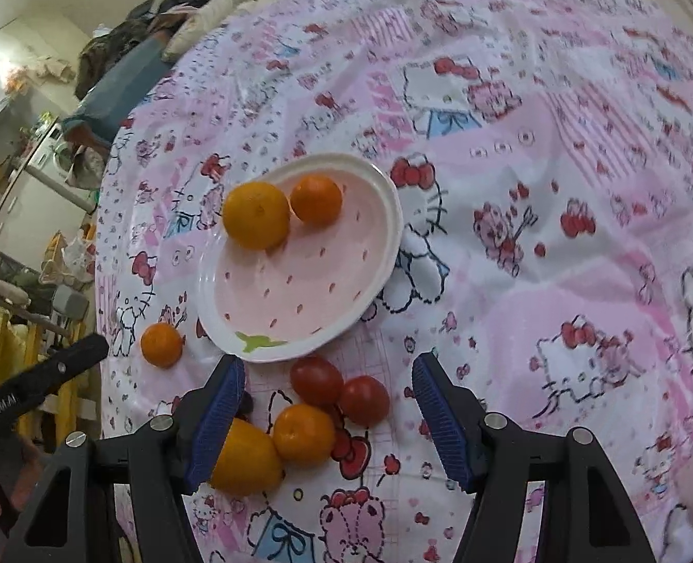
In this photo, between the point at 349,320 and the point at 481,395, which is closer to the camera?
the point at 481,395

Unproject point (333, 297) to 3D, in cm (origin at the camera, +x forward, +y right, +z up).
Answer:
(24.5, -1.0, -1.2)

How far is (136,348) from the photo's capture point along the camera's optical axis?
11.42 inches

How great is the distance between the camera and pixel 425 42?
1.018ft

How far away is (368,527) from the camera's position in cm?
15.2

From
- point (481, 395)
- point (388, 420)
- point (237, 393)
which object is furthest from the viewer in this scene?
point (388, 420)

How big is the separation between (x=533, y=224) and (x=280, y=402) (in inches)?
8.98

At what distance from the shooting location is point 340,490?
174mm

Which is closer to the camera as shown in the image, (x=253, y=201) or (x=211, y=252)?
(x=253, y=201)

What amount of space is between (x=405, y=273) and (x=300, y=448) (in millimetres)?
137

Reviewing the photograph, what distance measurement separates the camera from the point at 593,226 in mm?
172

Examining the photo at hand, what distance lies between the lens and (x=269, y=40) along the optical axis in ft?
1.445

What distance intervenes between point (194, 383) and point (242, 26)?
0.736 m

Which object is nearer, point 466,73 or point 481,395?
point 481,395

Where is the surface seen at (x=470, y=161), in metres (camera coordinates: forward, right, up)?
(0.226, 0.099, 0.094)

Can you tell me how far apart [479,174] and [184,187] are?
1.196 ft

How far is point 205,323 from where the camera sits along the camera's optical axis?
10.00 inches

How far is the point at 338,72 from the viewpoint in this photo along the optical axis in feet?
1.136

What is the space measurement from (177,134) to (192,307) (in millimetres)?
337

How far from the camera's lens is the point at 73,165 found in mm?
597

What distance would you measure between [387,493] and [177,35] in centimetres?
102.0

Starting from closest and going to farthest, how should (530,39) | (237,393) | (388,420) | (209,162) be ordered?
(237,393) → (388,420) → (530,39) → (209,162)

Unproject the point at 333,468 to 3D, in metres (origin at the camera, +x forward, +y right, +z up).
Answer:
(0.187, -0.007, -0.125)
